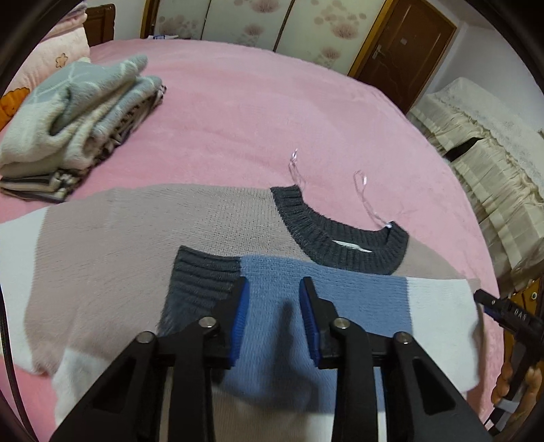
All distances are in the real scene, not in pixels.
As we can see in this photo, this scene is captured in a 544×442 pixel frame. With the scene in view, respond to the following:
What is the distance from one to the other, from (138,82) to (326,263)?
0.333m

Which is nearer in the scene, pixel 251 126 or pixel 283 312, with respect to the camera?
pixel 283 312

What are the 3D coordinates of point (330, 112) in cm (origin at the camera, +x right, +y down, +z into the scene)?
(13.6, -26.8, 40.6)

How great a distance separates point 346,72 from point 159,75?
1.781 meters

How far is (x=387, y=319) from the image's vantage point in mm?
148

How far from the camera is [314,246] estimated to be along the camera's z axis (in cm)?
17.8

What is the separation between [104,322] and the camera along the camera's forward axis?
0.320 ft

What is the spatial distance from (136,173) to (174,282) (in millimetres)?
134

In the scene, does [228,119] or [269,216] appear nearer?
[269,216]

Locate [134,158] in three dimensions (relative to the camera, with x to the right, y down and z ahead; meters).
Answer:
(-0.156, -0.083, 0.192)

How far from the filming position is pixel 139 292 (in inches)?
4.66

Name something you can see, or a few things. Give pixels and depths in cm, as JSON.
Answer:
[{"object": "grey cuff", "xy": [201, 282], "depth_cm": 12.8}, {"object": "colour-block knit sweater", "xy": [136, 235], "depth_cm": 14.1}, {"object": "pink bed", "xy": [272, 112], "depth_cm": 31.9}, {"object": "dark grey collar", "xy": [343, 238], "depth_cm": 19.7}]

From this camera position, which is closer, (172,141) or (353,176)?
(172,141)

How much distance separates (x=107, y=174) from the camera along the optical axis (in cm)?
16.9

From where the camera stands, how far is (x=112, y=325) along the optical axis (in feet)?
0.323

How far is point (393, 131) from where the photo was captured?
19.34 inches

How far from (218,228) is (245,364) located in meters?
0.103

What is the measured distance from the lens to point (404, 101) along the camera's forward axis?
1.936 meters
